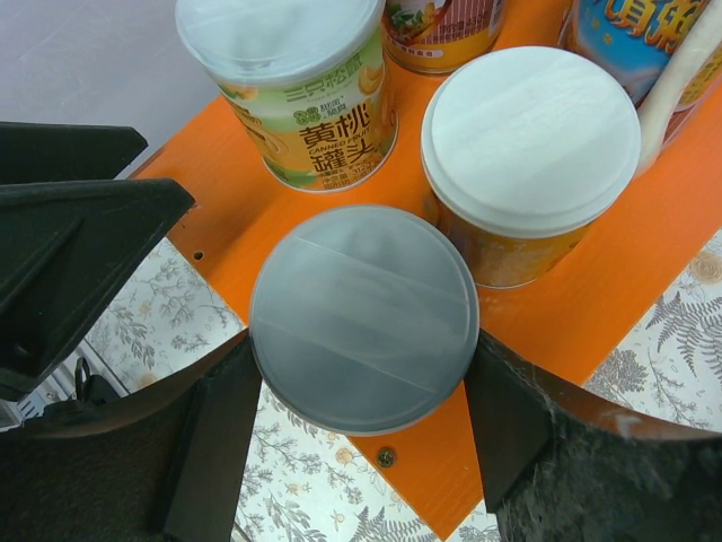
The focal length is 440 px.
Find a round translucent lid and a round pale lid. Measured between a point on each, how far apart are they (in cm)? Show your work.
Round translucent lid: at (364, 305), depth ≈ 12.7 cm
Round pale lid: at (530, 132), depth ≈ 13.3 cm
Difference across the image ≈ 7.2 cm
Depth difference = 13.3 - 12.7 = 0.6 cm
Straight-line distance = √(difference across the image² + depth difference²) = √(7.2² + 0.6²) = 7.2 cm
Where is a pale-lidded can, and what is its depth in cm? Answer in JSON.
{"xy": [299, 68], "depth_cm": 14.2}
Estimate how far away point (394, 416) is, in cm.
11.8
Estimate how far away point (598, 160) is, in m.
0.127
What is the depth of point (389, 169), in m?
0.221
